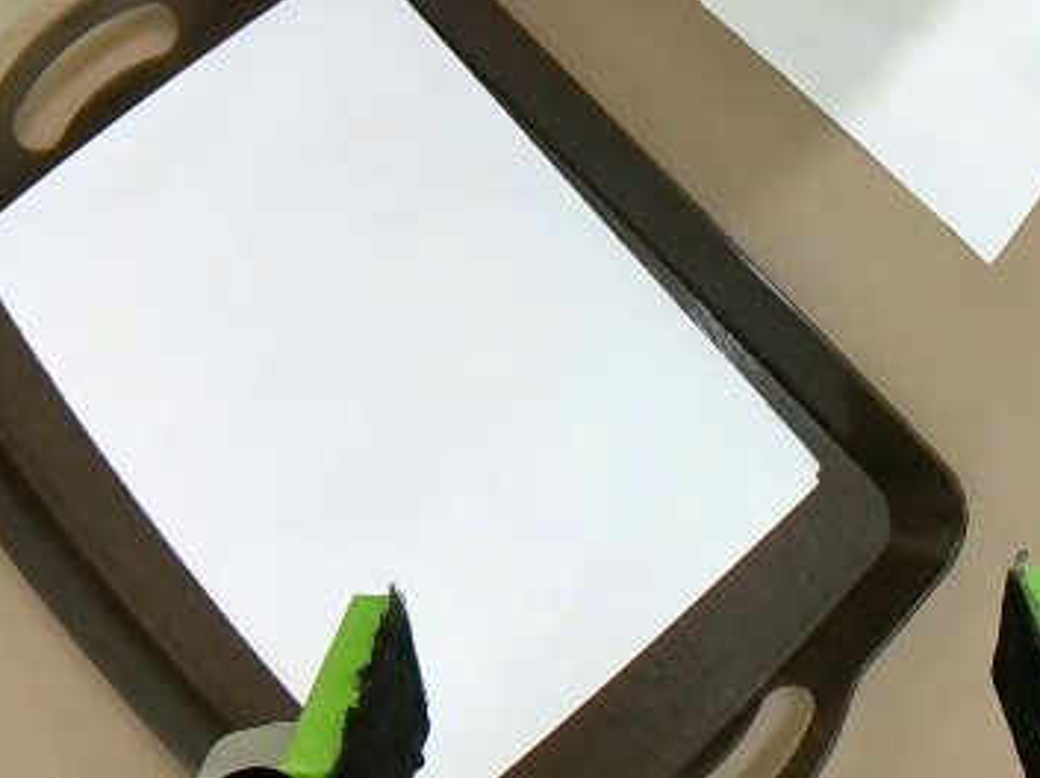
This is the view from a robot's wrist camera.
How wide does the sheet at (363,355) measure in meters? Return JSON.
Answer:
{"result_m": 0.213}
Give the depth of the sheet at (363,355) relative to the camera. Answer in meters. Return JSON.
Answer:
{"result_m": 0.401}
